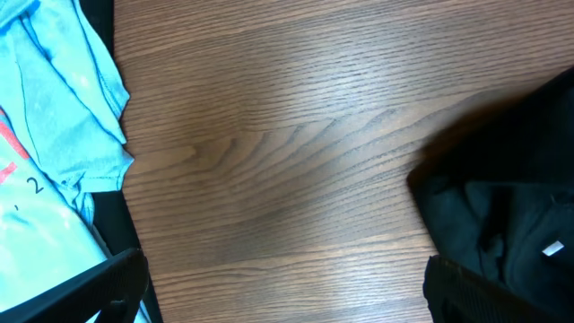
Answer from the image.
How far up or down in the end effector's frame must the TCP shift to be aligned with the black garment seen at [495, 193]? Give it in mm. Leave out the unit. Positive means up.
-70
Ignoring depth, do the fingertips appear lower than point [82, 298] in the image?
no
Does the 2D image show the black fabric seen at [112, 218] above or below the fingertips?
above
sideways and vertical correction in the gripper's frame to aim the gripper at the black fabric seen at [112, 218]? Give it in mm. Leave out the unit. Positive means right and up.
-168, -98
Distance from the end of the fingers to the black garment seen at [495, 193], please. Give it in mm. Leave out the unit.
256
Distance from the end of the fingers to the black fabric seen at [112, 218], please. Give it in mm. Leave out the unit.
248
